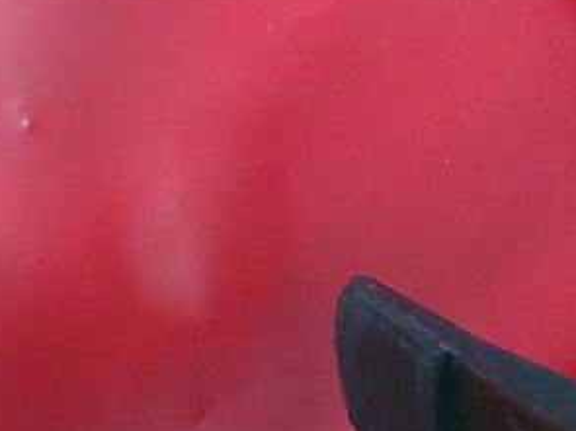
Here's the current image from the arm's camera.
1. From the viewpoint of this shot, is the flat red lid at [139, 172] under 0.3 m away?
yes
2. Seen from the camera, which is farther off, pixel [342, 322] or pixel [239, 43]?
pixel [239, 43]
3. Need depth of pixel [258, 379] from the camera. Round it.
0.21 m
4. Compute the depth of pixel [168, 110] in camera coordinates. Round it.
0.20 m
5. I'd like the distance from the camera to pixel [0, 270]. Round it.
0.19 m
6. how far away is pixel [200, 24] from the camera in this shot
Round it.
0.20 m
